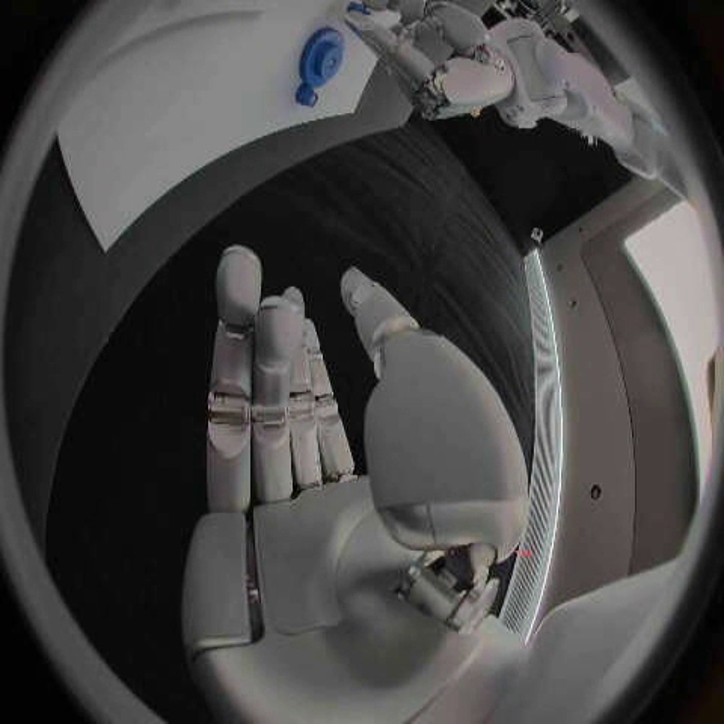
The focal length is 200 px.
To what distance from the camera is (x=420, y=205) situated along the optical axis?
1.12 metres

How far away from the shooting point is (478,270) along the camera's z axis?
1.29m

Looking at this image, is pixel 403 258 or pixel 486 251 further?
pixel 486 251

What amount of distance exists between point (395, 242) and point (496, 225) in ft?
6.58

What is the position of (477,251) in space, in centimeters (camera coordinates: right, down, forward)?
(98.2, -70.8, 136.7)

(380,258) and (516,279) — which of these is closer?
(380,258)

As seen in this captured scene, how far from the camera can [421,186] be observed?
120.4cm

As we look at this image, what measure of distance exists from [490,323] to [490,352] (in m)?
0.20

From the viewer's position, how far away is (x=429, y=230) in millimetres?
1090

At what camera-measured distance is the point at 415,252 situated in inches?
38.24

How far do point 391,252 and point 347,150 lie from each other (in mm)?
622

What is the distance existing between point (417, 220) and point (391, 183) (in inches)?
9.84

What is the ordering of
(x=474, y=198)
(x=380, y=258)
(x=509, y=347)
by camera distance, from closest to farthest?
(x=380, y=258), (x=509, y=347), (x=474, y=198)

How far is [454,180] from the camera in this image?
1.59 meters

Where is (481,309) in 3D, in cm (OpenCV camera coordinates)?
(83.4, -26.9, 116.7)

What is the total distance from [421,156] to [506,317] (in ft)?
4.34

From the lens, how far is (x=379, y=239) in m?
0.87

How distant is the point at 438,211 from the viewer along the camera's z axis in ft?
3.98

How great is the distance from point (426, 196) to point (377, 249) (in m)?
0.74

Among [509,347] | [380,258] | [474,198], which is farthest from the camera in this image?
[474,198]

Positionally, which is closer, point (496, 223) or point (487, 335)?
point (487, 335)

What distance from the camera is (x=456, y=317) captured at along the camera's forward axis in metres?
1.00

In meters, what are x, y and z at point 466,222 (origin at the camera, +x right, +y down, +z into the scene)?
(0.947, -0.942, 1.417)
